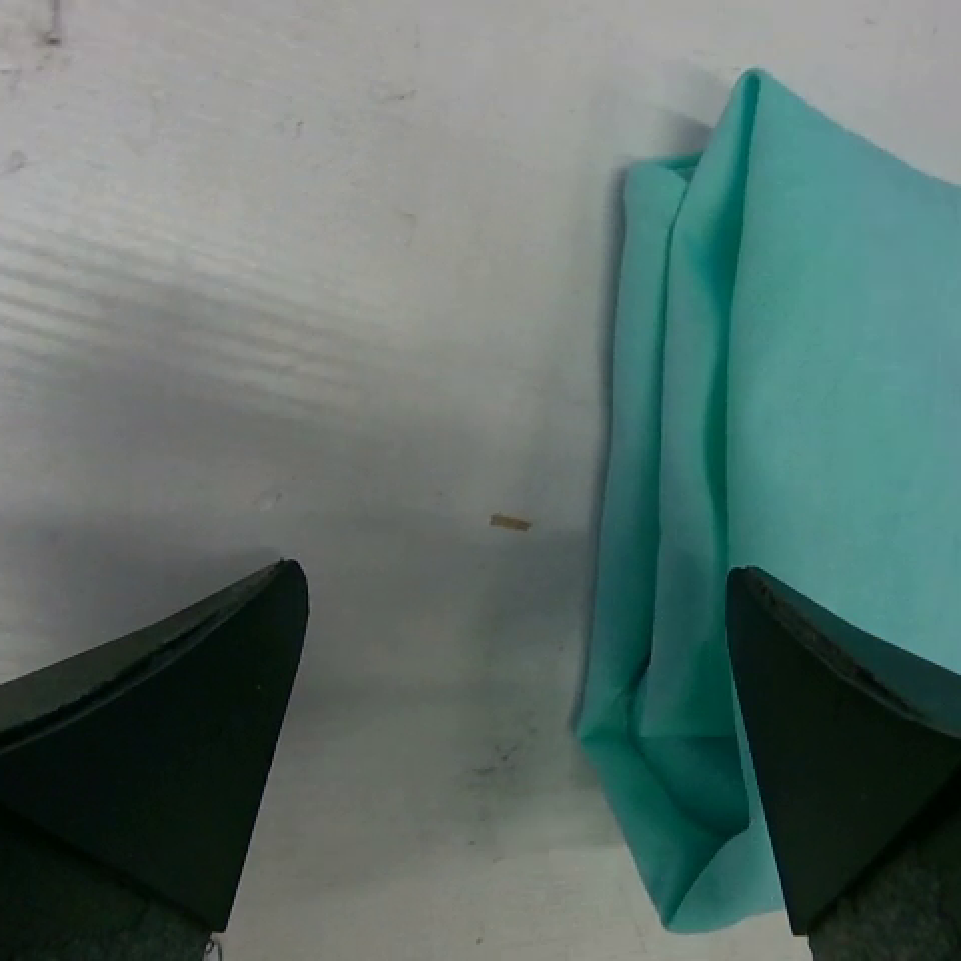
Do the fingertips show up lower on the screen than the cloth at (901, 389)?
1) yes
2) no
1) yes
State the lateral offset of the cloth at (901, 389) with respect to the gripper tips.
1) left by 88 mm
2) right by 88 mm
2) right by 88 mm
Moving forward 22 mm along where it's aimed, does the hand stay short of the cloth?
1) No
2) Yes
2) Yes
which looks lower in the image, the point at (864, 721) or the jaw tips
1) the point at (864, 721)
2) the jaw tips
1) the point at (864, 721)
